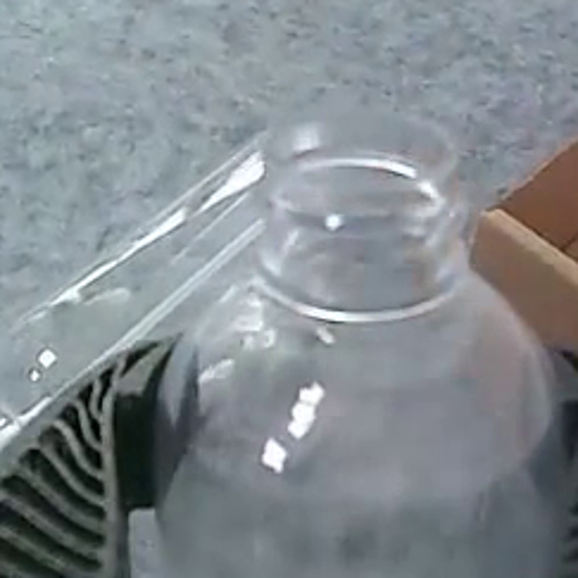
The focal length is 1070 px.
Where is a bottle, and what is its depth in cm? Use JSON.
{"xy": [360, 465], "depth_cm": 10.8}
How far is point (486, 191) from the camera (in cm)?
34.5
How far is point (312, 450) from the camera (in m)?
0.109
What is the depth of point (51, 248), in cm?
30.8
